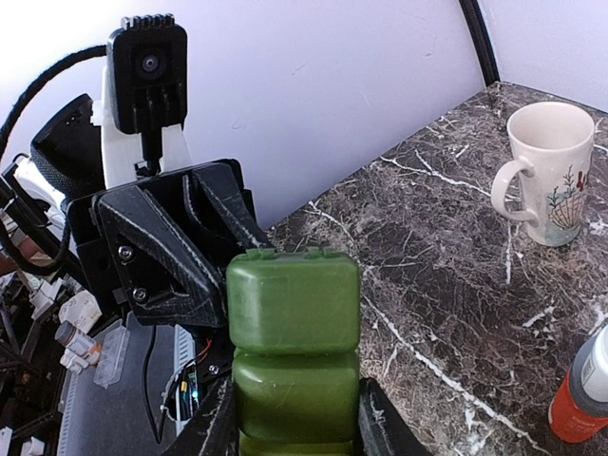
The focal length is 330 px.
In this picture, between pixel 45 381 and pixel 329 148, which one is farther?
pixel 45 381

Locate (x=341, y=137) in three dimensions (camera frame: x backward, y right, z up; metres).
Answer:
(-0.615, 0.091, 0.179)

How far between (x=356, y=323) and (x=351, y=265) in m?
0.016

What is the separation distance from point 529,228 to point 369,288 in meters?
0.212

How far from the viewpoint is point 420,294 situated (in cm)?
35.1

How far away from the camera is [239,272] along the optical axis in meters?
0.086

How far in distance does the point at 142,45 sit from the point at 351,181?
50.2cm

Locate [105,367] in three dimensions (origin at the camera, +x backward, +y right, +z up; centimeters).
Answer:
(-52.8, -37.2, -27.2)

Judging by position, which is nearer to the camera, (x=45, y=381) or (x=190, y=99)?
(x=190, y=99)

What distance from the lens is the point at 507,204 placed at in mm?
365

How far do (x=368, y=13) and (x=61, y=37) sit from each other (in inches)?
21.77

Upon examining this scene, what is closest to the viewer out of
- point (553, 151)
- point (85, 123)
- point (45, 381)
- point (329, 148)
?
point (85, 123)

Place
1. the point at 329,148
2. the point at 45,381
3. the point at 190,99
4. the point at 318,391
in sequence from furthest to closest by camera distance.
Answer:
the point at 45,381
the point at 329,148
the point at 190,99
the point at 318,391

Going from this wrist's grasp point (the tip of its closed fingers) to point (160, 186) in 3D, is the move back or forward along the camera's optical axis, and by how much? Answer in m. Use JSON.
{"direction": "forward", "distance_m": 0.052}

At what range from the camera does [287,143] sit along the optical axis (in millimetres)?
595

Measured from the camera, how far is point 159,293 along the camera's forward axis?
14.0 cm

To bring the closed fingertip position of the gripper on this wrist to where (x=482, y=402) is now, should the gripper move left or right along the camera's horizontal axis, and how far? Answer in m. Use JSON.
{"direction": "right", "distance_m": 0.168}

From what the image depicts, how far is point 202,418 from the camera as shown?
0.227ft

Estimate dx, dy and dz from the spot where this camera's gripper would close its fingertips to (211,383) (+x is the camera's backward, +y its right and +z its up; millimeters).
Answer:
(-312, -116, -161)

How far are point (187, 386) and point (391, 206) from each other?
1.335 feet

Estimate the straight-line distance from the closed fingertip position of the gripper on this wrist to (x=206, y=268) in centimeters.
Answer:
5.1

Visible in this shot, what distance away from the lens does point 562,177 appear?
0.222 metres

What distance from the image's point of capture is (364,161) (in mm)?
653

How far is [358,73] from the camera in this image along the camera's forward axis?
22.23 inches

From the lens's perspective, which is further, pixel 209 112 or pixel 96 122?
pixel 209 112

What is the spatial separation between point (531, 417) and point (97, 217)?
343mm

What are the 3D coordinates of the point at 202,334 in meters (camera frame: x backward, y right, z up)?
(-0.453, -0.137, -0.157)
